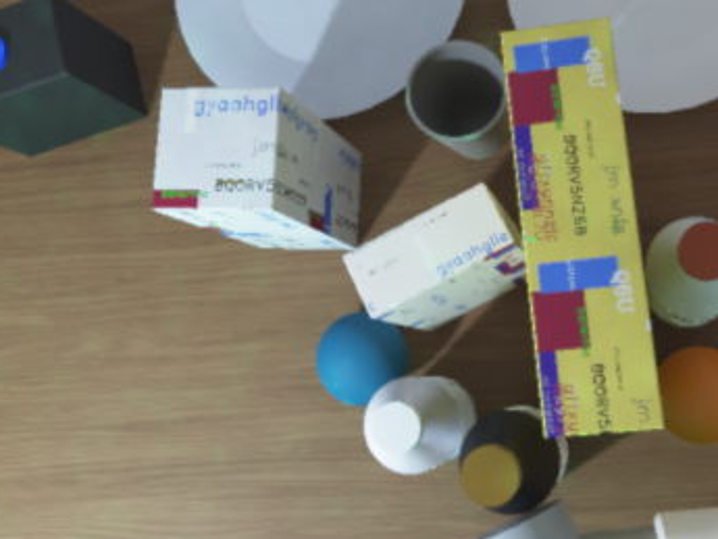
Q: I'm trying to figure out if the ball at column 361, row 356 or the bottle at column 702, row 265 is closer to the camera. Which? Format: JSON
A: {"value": "bottle"}
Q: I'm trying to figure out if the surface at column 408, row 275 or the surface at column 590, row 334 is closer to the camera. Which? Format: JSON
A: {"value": "surface at column 590, row 334"}
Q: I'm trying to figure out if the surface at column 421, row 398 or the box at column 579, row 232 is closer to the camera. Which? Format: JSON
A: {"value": "box at column 579, row 232"}
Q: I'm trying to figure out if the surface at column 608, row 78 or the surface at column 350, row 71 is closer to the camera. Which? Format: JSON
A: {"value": "surface at column 608, row 78"}
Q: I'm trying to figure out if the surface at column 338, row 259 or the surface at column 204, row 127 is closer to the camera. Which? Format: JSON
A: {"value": "surface at column 204, row 127"}
